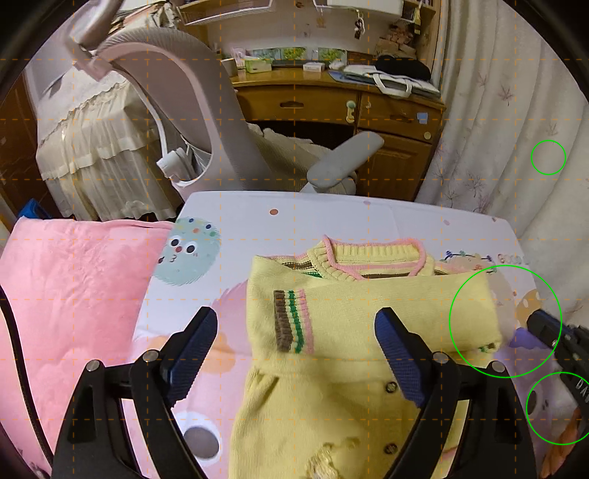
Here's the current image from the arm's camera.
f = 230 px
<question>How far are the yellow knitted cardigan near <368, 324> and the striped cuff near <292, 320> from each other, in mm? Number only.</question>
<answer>78</answer>
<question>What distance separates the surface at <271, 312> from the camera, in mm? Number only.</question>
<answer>226</answer>
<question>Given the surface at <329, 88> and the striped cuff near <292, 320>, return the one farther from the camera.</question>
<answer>surface at <329, 88></answer>
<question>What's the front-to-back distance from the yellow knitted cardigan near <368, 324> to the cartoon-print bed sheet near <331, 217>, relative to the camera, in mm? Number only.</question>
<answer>118</answer>
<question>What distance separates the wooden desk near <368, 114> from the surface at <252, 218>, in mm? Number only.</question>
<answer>682</answer>
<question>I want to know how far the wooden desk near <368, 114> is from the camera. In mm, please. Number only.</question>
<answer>704</answer>
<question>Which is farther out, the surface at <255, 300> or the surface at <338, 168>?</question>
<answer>surface at <338, 168></answer>
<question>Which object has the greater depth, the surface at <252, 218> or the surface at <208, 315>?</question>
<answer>surface at <252, 218></answer>
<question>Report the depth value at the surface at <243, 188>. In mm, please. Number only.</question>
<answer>415</answer>
